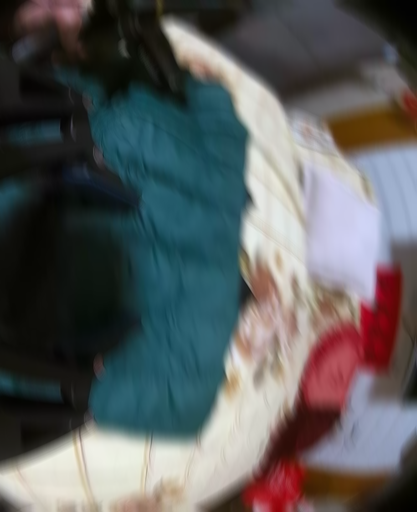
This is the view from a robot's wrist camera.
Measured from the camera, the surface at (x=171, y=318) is 14 cm away.
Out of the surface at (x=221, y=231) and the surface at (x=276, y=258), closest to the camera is the surface at (x=221, y=231).
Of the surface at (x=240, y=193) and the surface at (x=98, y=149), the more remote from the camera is the surface at (x=240, y=193).
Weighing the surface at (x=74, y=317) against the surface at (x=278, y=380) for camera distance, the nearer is the surface at (x=74, y=317).
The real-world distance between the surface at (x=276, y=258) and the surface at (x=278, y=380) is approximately 31 cm.
